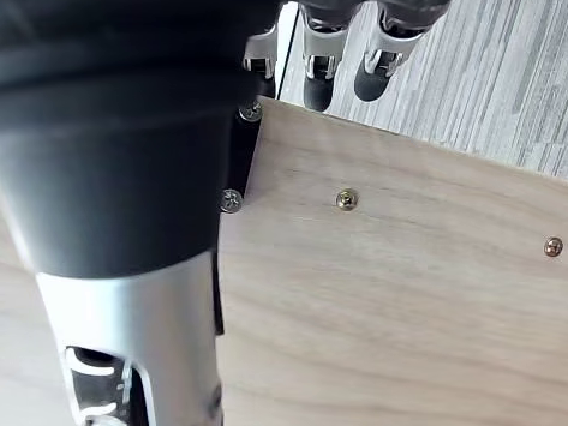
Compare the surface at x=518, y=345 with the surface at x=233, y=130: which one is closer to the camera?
the surface at x=233, y=130
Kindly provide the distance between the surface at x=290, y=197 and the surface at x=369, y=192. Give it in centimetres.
3.3 centimeters
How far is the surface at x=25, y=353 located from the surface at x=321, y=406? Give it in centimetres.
12.2 centimeters
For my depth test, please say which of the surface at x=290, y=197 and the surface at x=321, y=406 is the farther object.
the surface at x=321, y=406
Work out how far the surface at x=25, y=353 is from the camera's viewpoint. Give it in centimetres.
13.3 centimeters
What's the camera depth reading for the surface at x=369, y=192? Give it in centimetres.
14.7 centimeters
